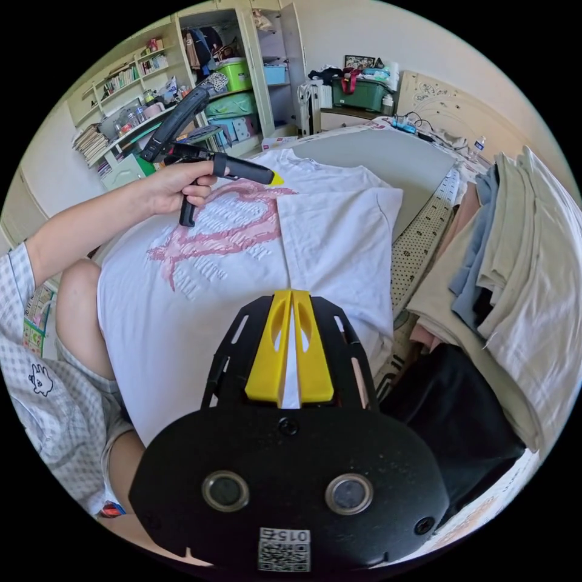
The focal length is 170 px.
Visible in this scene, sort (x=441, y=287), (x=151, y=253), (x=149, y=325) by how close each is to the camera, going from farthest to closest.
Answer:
(x=151, y=253), (x=149, y=325), (x=441, y=287)

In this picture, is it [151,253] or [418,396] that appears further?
[151,253]

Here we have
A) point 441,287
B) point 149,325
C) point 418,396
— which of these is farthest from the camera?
point 149,325

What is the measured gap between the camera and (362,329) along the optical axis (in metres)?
0.37

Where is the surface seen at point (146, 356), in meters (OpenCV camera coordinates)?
(-0.434, 0.174, 0.380)

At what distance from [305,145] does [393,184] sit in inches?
28.23

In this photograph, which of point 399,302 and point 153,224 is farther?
point 153,224

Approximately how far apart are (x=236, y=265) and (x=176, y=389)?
37.9 cm

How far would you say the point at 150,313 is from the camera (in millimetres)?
438

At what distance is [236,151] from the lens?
308.5 centimetres

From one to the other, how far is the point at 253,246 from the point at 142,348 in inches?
18.57

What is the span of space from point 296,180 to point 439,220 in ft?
2.08

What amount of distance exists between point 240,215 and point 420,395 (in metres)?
0.73

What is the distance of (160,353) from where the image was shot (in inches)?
15.05

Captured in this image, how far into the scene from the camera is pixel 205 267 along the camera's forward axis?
487 millimetres

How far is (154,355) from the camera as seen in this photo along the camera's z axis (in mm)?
380

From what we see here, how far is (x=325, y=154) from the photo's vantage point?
805mm

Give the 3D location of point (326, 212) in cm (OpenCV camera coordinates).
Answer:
(11.3, -28.9, 54.0)

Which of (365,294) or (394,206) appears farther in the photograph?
(394,206)

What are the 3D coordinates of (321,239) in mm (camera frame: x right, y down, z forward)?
(82, -172, 487)

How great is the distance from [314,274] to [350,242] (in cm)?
15.8

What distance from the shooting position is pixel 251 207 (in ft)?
1.96

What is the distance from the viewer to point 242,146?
305.8 centimetres
